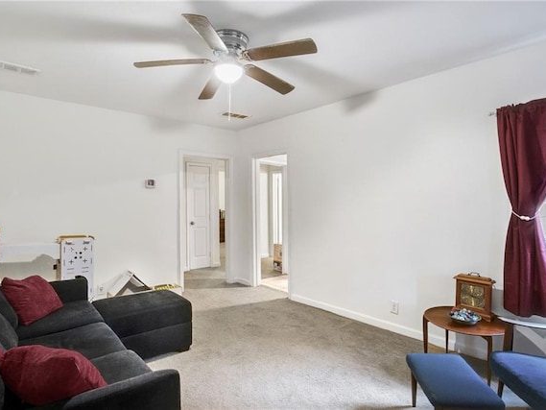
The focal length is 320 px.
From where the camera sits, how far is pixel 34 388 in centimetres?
131

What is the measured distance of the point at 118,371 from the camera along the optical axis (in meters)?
1.75

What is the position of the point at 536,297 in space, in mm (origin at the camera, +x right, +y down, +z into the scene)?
(1978, 691, 2433)

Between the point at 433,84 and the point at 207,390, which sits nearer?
the point at 207,390

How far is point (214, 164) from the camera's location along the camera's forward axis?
6.90 meters

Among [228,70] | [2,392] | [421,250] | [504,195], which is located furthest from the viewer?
[421,250]

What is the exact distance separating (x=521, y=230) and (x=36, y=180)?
4828 millimetres

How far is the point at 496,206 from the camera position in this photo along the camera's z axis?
2.73m

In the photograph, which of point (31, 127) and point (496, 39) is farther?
point (31, 127)

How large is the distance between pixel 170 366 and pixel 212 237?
14.1ft

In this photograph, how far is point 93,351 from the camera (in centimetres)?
199

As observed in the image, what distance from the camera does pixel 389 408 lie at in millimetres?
2139

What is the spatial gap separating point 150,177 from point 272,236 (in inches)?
138

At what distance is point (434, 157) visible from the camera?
3110 mm

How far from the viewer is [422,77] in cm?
317

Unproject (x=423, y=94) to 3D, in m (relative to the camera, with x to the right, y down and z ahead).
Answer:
(1.48, -1.09, 3.18)

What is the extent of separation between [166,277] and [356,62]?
3744 millimetres

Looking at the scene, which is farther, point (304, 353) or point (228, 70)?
point (304, 353)

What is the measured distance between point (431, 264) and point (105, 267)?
12.6 feet

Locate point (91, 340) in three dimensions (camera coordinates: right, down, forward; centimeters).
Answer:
(-123, 92, 214)

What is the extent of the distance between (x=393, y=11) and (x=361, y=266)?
257cm

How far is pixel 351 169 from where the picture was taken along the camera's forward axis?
380cm

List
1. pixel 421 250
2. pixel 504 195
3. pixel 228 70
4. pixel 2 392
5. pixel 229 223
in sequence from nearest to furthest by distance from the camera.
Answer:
pixel 2 392 < pixel 228 70 < pixel 504 195 < pixel 421 250 < pixel 229 223
